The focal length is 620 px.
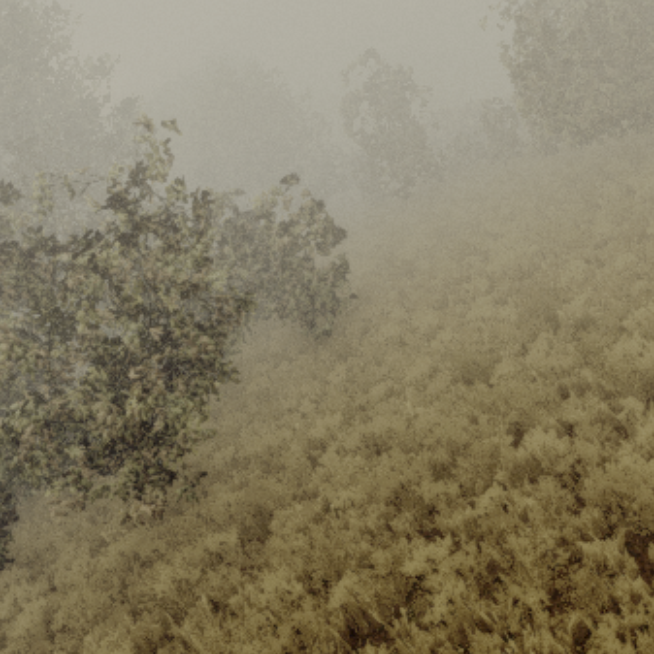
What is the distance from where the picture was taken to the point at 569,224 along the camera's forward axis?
49.4ft

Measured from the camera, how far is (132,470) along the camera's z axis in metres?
8.56

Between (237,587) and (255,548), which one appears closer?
(237,587)

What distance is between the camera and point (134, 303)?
837 cm

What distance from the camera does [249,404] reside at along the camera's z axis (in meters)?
12.7

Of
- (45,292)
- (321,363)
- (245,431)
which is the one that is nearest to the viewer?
(45,292)

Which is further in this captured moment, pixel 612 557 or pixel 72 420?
pixel 72 420

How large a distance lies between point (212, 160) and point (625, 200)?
32.6 metres

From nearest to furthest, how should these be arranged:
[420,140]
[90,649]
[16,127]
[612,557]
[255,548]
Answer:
1. [612,557]
2. [90,649]
3. [255,548]
4. [16,127]
5. [420,140]

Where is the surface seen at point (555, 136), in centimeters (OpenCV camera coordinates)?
(845, -713, 2288)

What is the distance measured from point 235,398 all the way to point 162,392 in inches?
243

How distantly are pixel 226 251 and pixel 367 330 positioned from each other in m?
3.87

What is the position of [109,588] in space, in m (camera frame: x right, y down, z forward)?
(-3.07, 3.63, 8.95)

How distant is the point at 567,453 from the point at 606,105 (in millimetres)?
14081

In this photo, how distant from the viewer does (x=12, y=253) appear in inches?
342

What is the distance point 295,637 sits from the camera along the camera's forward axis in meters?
6.11

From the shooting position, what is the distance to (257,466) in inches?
411

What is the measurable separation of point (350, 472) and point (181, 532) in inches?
99.1

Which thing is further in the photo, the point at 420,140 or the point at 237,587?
the point at 420,140

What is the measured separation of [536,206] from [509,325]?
866 centimetres

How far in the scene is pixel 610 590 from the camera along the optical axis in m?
5.34

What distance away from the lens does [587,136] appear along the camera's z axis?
19302 millimetres

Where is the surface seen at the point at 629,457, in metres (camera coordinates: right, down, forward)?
(2.88, 1.21, 6.21)
